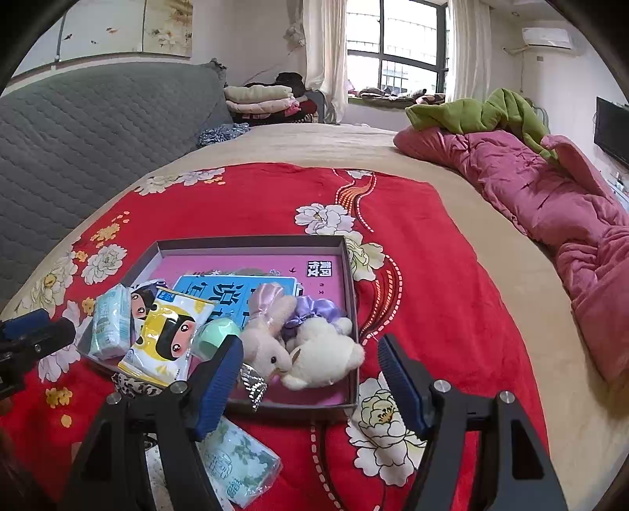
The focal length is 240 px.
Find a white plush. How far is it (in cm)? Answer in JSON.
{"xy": [324, 355], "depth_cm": 16.4}
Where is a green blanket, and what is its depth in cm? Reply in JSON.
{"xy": [422, 116], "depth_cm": 70.9}
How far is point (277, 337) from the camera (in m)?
0.177
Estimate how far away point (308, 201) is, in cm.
45.4
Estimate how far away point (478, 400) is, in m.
0.065
